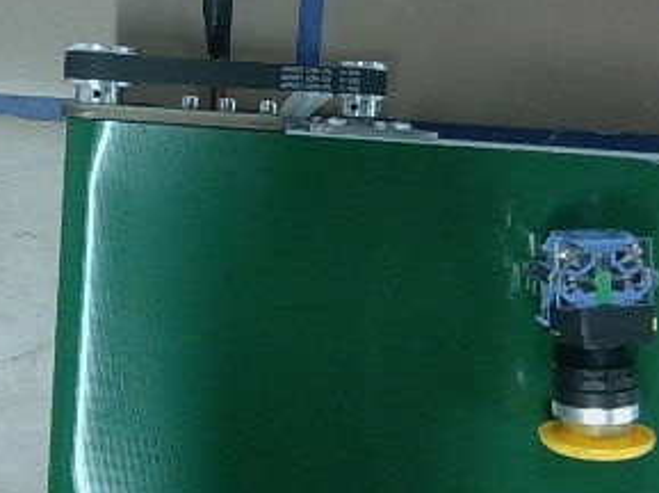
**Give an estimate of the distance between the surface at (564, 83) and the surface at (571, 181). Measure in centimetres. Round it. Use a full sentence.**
The straight-line distance between the surface at (564, 83) and the surface at (571, 181) is 8 cm.

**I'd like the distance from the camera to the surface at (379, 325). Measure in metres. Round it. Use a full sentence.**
The camera sees the surface at (379, 325) at a depth of 0.40 m.

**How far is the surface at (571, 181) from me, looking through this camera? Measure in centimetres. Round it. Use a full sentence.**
Seen from the camera, the surface at (571, 181) lies at a depth of 40 cm.

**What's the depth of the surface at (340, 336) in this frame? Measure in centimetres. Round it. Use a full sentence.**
In camera coordinates, the surface at (340, 336) has a depth of 40 cm.

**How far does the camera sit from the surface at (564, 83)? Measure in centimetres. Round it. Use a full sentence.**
The camera is separated from the surface at (564, 83) by 46 cm.

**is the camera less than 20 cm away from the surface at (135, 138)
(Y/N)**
N.

